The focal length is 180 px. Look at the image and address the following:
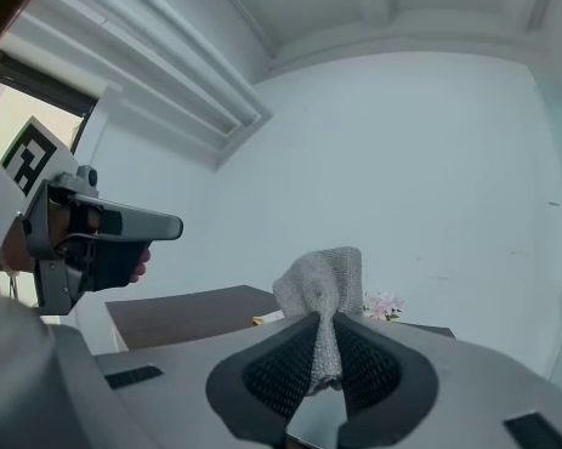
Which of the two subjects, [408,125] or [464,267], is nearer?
[464,267]

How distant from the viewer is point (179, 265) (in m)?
1.407

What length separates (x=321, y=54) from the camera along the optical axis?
1501 mm

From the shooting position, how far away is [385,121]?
0.906m

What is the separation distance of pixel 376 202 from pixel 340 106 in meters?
0.749

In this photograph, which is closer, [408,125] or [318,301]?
[318,301]

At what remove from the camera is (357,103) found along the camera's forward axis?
1028mm

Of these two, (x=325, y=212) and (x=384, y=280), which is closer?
(x=384, y=280)

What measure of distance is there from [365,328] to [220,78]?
4.891ft

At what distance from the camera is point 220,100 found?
50.11 inches

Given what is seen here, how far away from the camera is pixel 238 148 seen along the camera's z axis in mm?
1573

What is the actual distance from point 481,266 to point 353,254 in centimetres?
95.9

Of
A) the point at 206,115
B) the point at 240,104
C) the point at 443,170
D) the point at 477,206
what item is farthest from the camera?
the point at 206,115

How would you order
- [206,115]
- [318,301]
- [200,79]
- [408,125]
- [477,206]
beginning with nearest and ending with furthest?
1. [318,301]
2. [477,206]
3. [408,125]
4. [200,79]
5. [206,115]

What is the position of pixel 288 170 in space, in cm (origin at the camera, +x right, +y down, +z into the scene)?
(4.2, -36.5, 123.0)

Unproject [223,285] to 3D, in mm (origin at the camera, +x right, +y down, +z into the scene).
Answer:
(-439, 457, 1382)

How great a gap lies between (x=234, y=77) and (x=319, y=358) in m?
1.475

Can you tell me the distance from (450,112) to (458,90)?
0.221 m

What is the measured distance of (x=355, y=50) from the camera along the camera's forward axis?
128.8 centimetres

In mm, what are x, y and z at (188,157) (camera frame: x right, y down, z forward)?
(-777, -542, 1465)

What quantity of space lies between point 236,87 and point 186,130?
0.553 m

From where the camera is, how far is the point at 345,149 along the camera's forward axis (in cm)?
102.2

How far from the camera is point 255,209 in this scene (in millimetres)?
1328
